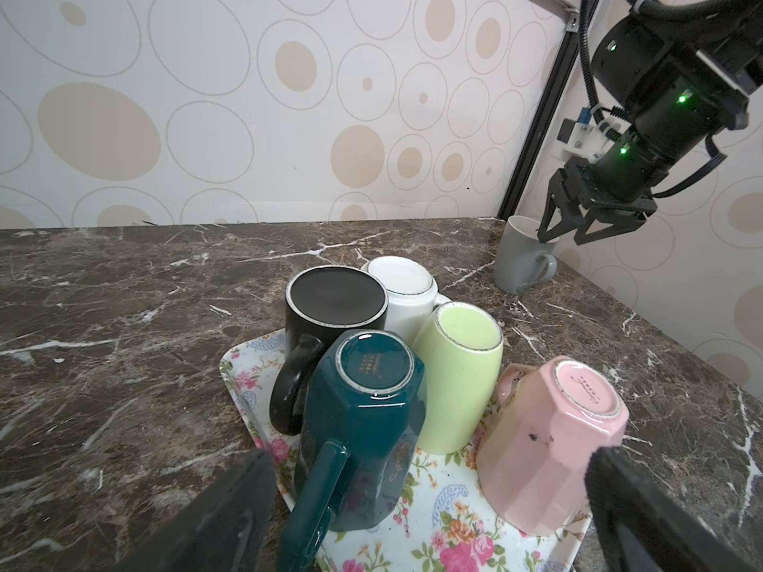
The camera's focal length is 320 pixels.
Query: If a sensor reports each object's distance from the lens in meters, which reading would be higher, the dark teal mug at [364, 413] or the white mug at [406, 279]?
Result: the white mug
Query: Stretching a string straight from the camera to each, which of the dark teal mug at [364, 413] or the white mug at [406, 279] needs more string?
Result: the white mug
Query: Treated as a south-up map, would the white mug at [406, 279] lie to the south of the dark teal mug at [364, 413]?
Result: yes
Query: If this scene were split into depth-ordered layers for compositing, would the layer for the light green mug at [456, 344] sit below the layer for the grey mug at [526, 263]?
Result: no
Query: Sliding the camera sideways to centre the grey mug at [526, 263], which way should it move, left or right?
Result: right
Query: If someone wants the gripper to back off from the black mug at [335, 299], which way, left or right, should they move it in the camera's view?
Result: right
